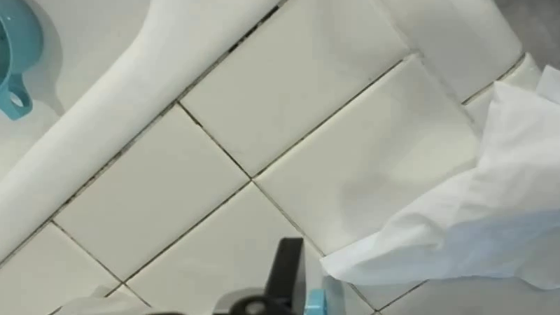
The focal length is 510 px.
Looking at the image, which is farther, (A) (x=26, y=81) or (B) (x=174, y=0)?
(A) (x=26, y=81)

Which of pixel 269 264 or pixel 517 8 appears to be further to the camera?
pixel 517 8

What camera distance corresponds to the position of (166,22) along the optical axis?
0.258 m

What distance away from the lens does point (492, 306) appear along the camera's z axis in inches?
11.25

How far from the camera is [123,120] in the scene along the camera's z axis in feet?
0.919

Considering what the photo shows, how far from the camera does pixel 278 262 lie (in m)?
0.139

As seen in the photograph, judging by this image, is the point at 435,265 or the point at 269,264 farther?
the point at 269,264

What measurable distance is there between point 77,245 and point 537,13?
41.27 inches

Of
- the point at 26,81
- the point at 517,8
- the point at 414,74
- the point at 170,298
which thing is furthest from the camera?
the point at 517,8

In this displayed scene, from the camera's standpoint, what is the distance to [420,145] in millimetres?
261

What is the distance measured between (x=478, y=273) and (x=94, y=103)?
0.223 m

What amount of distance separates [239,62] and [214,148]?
0.050m

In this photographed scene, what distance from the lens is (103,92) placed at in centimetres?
27.7

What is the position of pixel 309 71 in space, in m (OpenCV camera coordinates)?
(0.015, -0.042, 0.257)

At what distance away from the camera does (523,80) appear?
0.232 metres

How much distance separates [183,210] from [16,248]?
0.113 m

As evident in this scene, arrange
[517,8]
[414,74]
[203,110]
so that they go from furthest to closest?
[517,8] > [203,110] > [414,74]

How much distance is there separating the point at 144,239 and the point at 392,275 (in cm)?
15.0

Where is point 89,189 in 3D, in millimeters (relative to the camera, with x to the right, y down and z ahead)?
(-107, 19, 308)

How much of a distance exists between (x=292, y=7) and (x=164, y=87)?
7.5 cm

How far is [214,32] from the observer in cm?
25.4

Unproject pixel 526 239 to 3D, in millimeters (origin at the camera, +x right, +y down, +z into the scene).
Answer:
(131, 43, 258)

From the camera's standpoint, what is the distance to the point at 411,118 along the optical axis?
0.840 ft
